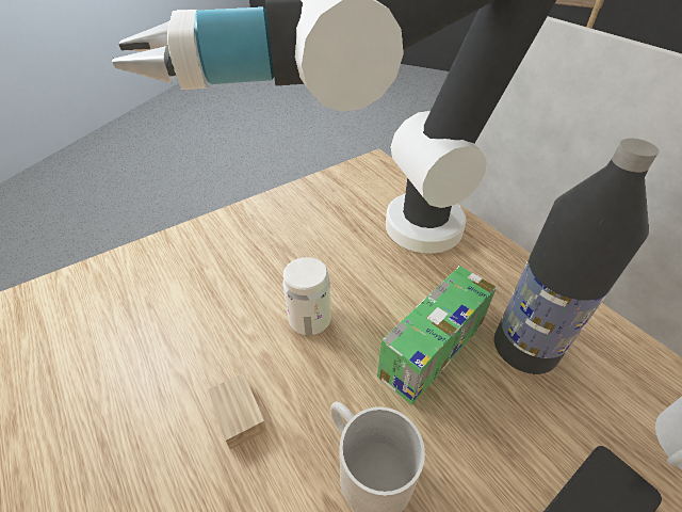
(1) Give the 3D distance separating the jar at pixel (307,296) and the bottle at pixel (577,260).
a: 639 mm b: 306 mm c: 146 mm
Solution: b
(2) Say how far the block at pixel (237,411) is from the mug at pixel (377,458).
a: 23 mm b: 44 mm c: 87 mm d: 171 mm
Solution: d
(3) distance camera the block at pixel (237,411)
a: 258 mm b: 137 mm c: 483 mm d: 907 mm
Solution: c
(4) Check: the jar at pixel (307,296) nearer than 300 mm to camera?
a: No b: Yes
Solution: a
(5) what's the real distance the spot at (376,440) to the spot at (618,251)
a: 321 mm b: 462 mm c: 223 mm d: 155 mm
Solution: a
(6) Depth of the mug at pixel (377,458) from the viewer?
a: 268 mm b: 468 mm
Solution: b
(7) Guess how far the bottle at pixel (577,260) is from the lens.
a: 728 mm b: 227 mm c: 406 mm
Solution: c
(8) What is the depth value of the spot at (618,251)?
a: 95 mm b: 151 mm c: 241 mm d: 385 mm
Solution: d
